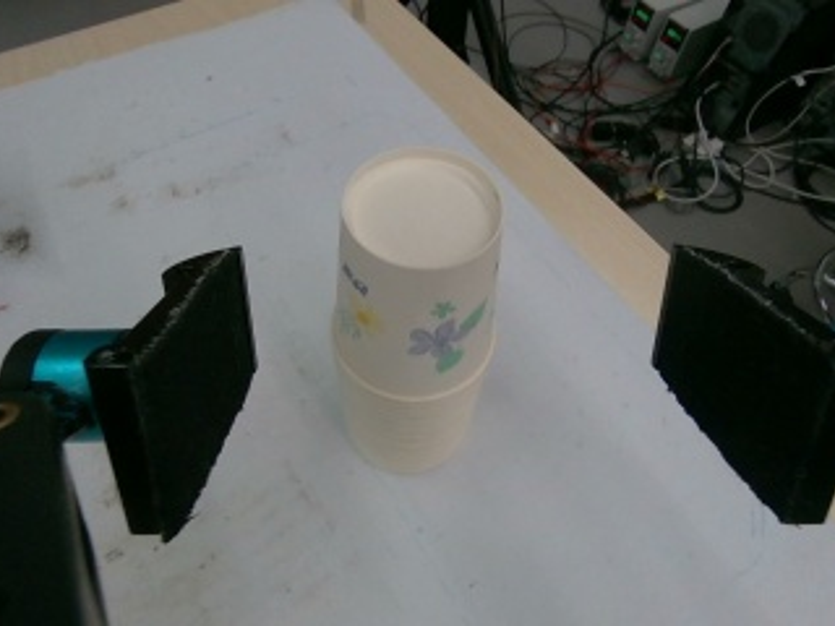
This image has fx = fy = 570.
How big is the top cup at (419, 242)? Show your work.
True span ~ 9.6 cm
Edges: (407, 396), (427, 149)
Span in the image = sqrt((427 - 407)**2 + (396 - 149)**2) = 248 px
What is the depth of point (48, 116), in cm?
46.6
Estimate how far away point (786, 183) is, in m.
1.347
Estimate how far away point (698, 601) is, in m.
0.290
